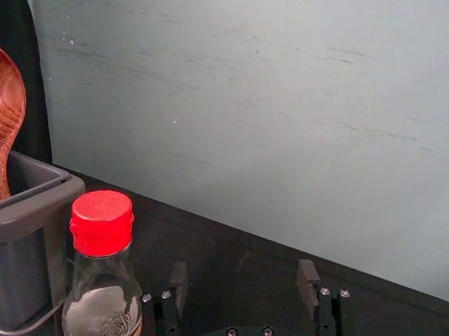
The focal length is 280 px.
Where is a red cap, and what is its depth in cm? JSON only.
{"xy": [102, 220], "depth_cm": 13.1}
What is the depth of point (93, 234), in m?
0.132
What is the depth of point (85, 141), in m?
0.848
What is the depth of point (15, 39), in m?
0.713
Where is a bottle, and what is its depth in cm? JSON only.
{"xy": [102, 307], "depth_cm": 15.4}
